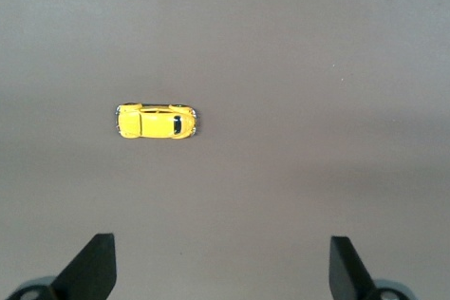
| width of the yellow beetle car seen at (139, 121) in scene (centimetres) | 4 |
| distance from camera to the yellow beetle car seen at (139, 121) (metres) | 0.49 |
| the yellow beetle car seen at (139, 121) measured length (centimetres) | 11 |
